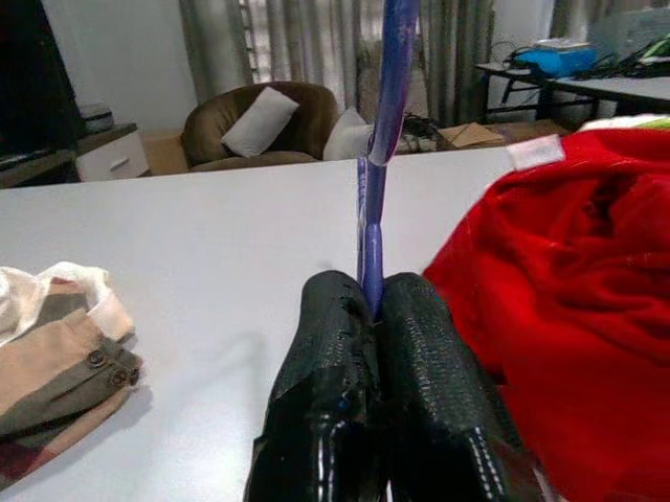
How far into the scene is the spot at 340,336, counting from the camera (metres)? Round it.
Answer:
Roughly 0.07 m.
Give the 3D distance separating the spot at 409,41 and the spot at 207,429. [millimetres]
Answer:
Roughly 231 mm.
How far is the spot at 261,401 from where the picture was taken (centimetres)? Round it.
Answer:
Roughly 25 cm.
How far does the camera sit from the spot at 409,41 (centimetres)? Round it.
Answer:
Roughly 7 cm.
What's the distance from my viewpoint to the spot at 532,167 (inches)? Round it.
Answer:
Roughly 9 in.
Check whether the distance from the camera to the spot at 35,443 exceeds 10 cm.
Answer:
Yes.
